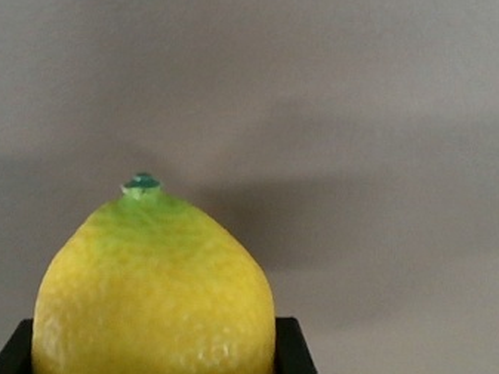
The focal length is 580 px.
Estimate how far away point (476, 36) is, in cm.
15.3
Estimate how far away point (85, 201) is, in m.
0.197
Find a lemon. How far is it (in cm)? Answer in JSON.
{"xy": [156, 320], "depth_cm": 11.8}
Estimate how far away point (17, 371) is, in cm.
12.7
